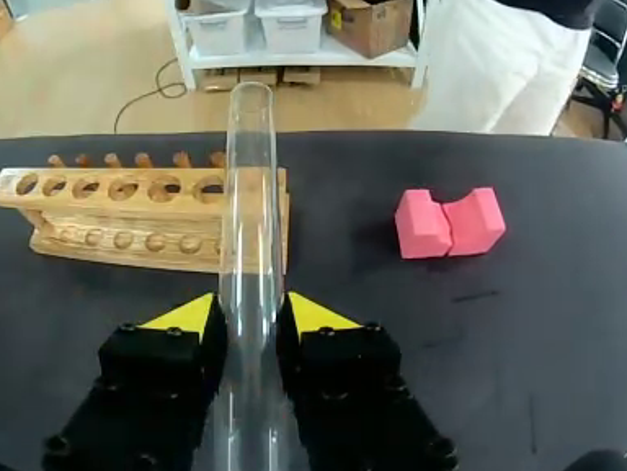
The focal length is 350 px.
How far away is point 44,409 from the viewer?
18.7 cm

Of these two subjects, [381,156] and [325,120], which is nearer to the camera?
[381,156]

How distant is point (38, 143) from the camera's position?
31.7 centimetres

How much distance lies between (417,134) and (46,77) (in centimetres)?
246.1

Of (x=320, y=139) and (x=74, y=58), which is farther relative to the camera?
(x=74, y=58)

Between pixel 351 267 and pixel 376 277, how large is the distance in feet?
0.069

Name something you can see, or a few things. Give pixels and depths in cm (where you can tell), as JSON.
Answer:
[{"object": "pink block", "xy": [456, 221], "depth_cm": 27.0}, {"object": "clear glass test tube", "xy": [247, 198]}]

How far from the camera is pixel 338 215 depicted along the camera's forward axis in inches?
11.61

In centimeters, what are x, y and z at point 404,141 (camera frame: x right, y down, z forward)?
(9.6, -9.4, 34.2)

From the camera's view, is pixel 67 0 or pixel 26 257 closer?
pixel 26 257

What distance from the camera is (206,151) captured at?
1.062 feet

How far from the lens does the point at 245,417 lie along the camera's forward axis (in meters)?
0.093

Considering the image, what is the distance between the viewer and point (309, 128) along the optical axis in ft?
4.616

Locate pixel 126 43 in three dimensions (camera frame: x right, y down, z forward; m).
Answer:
(-1.230, -1.252, 1.788)

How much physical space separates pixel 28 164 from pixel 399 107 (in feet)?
4.876

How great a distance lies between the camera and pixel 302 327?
0.091 metres

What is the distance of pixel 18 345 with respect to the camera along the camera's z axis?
20.7cm

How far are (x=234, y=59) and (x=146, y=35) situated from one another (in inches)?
40.64
